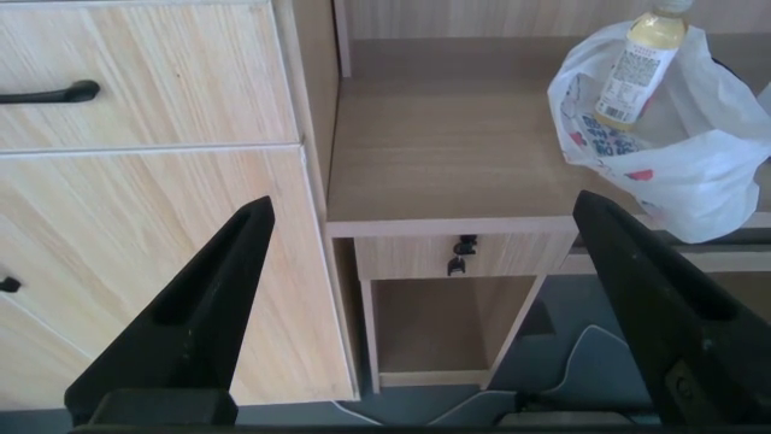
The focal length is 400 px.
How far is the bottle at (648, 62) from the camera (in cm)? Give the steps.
Real size ≈ 6.0 cm
Opposite edges: (624, 49), (665, 71)
Size in pixels = sqrt((665 - 624)^2 + (71 - 49)^2) = 47 px
Depth = focal length * real size / size in pixels = 400 * 6.0 / 47 = 51.1 cm
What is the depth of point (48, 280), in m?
0.572
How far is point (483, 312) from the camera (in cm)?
100.5
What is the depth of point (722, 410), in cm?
7.4
